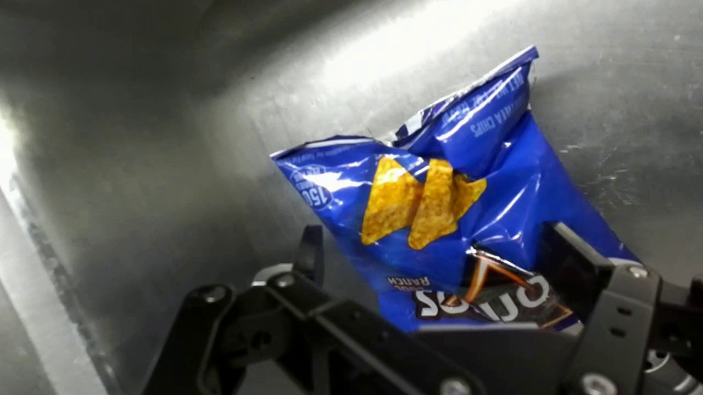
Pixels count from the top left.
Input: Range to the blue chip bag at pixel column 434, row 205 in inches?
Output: Approximately 6.6in.
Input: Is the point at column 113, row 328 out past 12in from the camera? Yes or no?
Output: No.
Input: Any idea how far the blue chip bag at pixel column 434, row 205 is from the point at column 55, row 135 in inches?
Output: About 5.6in, straight-line.
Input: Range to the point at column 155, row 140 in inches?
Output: 7.0in or so.
